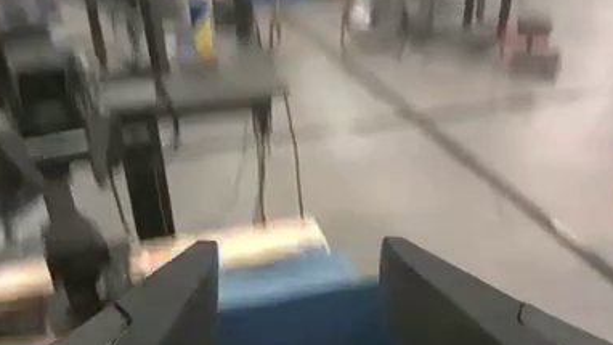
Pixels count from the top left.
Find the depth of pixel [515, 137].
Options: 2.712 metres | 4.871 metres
2.712 metres

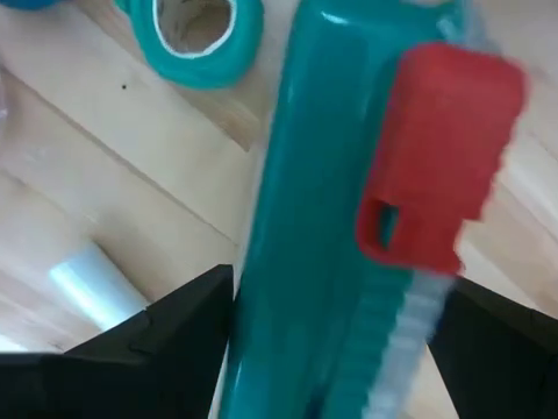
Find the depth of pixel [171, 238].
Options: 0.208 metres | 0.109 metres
0.208 metres

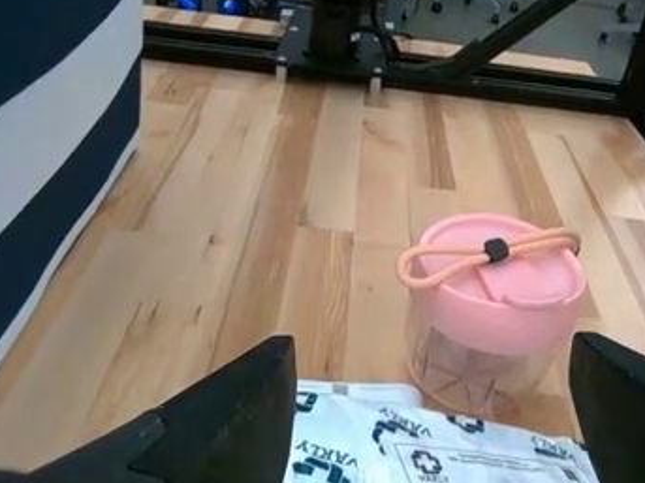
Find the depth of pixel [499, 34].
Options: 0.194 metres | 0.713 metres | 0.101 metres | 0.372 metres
0.713 metres

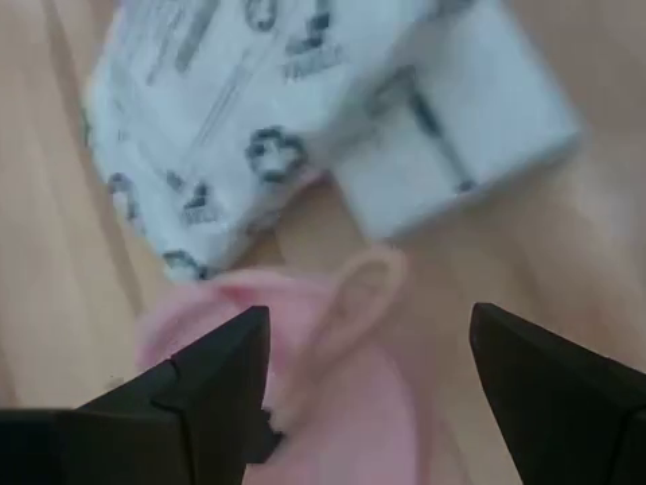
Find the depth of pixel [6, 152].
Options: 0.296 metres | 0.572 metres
0.296 metres

